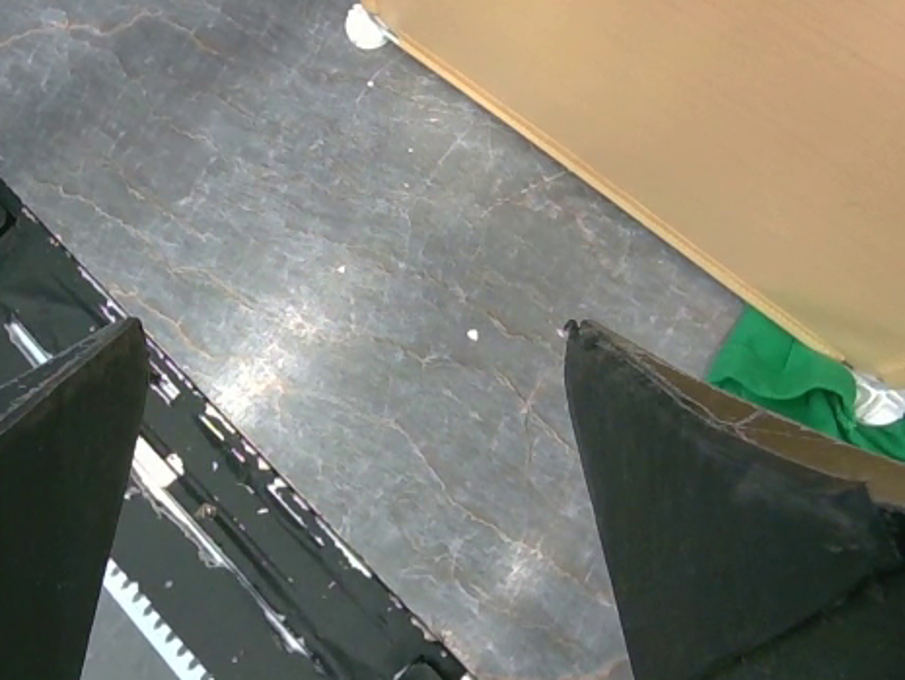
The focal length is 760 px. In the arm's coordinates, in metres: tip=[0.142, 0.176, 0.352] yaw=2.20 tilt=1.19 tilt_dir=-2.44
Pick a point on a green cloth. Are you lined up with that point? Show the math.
Green cloth: pixel (761, 365)
Where the gripper would land, going straight down: (446, 446)
Error right in the picture ≈ 0.187 m
Error up in the picture ≈ 0.043 m
Picture right, in the arm's axes = (cos(yaw), sin(yaw)) = (cos(2.20), sin(2.20)) = (-0.589, 0.808)
Picture up, in the arm's axes = (-sin(yaw), cos(yaw)) = (-0.808, -0.589)
Move = error right × picture right + error up × picture up = 0.187 × (-0.589, 0.808) + 0.043 × (-0.808, -0.589) = (-0.145, 0.126) m
Goal = tip + move = (0.142, 0.176) + (-0.145, 0.126) = (-0.003, 0.302) m
Distance to move = √((-0.145)² + 0.126²) = 0.192 m
Lined up (within 0.02 m)? 0.192 ≥ 0.02, so no
